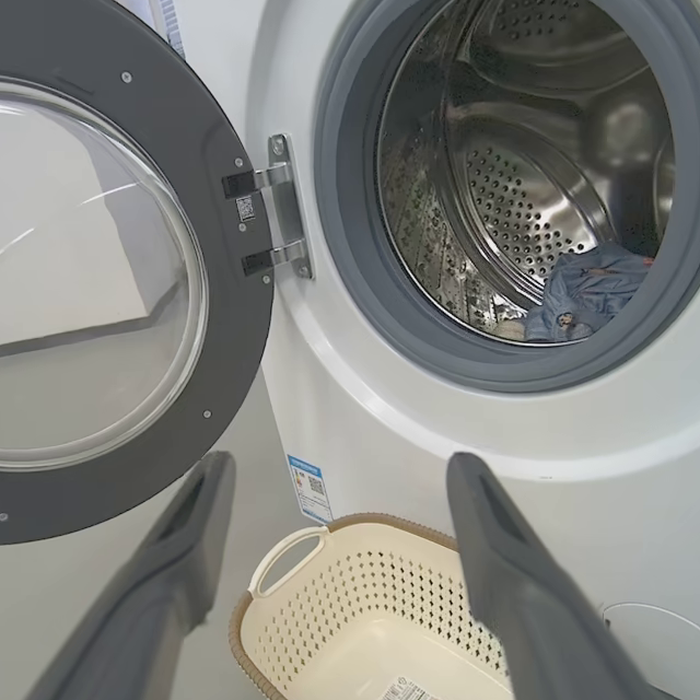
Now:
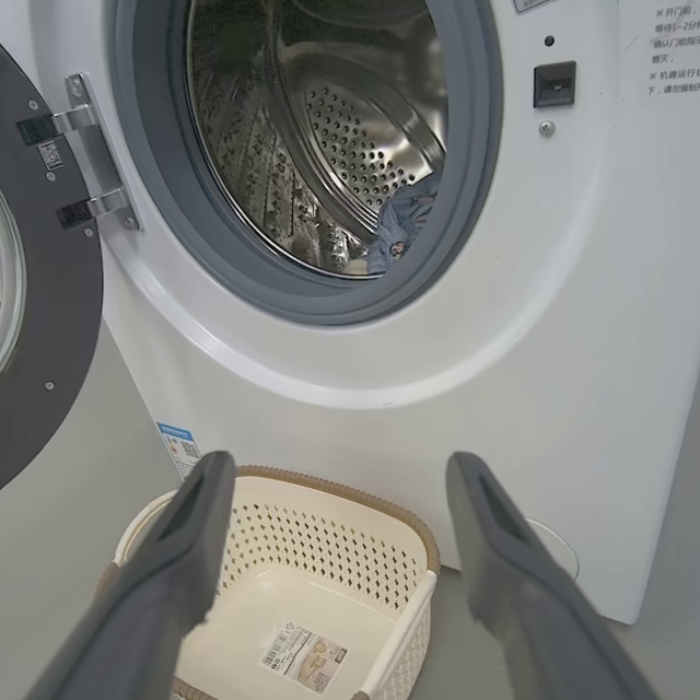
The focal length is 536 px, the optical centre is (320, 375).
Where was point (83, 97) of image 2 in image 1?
[283, 156]
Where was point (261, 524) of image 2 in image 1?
[382, 571]
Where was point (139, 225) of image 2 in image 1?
[311, 274]
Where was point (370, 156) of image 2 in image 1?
[526, 217]
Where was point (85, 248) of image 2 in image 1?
[262, 296]
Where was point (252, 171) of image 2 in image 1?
[408, 224]
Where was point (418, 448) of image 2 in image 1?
[571, 527]
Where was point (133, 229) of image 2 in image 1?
[305, 277]
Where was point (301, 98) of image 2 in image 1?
[462, 157]
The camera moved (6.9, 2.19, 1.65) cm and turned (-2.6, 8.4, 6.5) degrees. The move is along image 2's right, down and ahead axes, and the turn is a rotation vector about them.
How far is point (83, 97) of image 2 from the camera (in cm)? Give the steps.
In image 1: (283, 156)
Lens distortion: small
Without the rotation = (283, 156) rotated by (2.6, -8.4, -6.5) degrees = (174, 132)
Parallax in x = 174 - 83 = 91 px
Pixels from centre = 174 - 320 = -146 px
Depth = (focal length * move right - pixels from centre * move ahead) / parallax = (536 * 6.9 - (-146) * 1.65) / 91 = (3698.4 - (-240.9)) / 91 = 3939.3 / 91 = 43.3 cm
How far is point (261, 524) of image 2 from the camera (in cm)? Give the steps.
In image 1: (382, 571)
Lens distortion: small
Without the rotation = (382, 571) rotated by (2.6, -8.4, -6.5) degrees = (323, 539)
Parallax in x = 323 - 261 = 62 px
Pixels from centre = 323 - 320 = 3 px
Depth = (focal length * move right - pixels from centre * move ahead) / parallax = (536 * 6.9 - 3 * 1.65) / 62 = (3698.4 - 4.95) / 62 = 3693.45 / 62 = 59.6 cm
